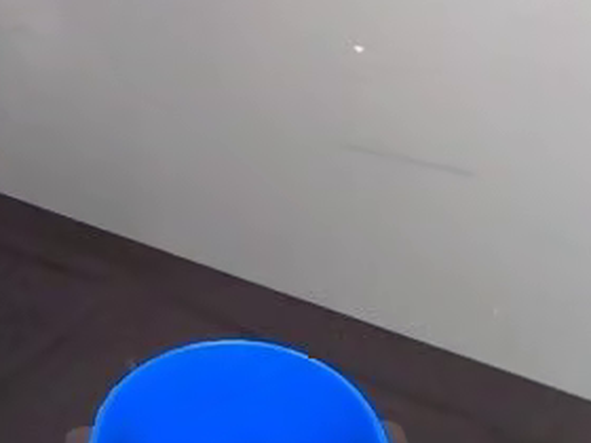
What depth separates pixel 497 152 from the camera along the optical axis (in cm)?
68.0

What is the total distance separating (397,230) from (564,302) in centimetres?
14.6

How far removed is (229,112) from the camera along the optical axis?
782 mm

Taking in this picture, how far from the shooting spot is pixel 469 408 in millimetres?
385

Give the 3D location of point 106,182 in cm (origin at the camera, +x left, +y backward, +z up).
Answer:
(20.8, -89.6, 4.3)

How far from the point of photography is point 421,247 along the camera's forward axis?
74.9cm

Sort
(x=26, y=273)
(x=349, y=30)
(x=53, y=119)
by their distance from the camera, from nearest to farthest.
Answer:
(x=26, y=273)
(x=349, y=30)
(x=53, y=119)

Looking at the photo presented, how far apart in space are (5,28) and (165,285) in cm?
54.0

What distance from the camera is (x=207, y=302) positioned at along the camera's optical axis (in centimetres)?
44.2

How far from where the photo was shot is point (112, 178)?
0.887 metres

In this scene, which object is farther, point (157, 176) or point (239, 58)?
point (157, 176)

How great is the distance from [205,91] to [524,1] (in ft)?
0.982

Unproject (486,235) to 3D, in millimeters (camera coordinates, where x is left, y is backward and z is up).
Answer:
(-155, -715, -11)

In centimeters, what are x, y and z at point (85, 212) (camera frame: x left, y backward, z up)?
(24.1, -93.1, 1.1)

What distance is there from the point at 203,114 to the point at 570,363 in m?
0.391

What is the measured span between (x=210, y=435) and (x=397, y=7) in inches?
21.15

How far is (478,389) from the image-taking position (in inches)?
15.65

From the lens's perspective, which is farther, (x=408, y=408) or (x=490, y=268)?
(x=490, y=268)

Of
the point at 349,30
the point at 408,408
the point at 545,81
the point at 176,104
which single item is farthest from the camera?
the point at 176,104

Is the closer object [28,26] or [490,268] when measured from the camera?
[490,268]

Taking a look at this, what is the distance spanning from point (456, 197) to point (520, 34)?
144mm

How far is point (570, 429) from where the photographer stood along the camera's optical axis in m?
0.378

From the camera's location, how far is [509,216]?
698mm
